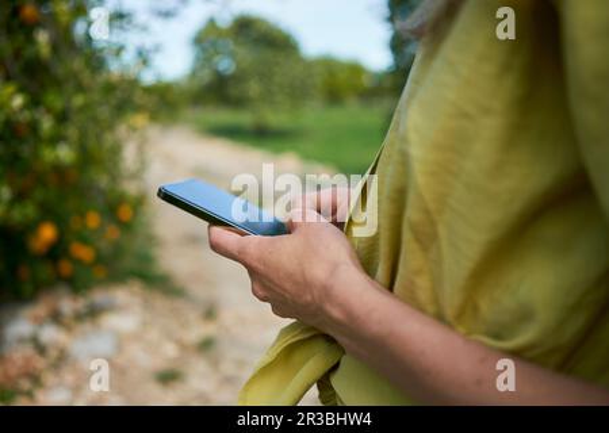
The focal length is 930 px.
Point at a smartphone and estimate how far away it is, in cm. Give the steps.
Position in the image: (221, 207)
Edges: (159, 187), (287, 232)
Size in pixels = sqrt((287 - 159)^2 + (232 - 187)^2) = 136 px
Real size ≈ 12.5 cm
Depth = focal length * real size / size in pixels = 930 * 12.5 / 136 = 85.5 cm
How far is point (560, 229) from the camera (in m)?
0.65
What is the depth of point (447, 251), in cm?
66.2
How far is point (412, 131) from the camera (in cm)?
66.0
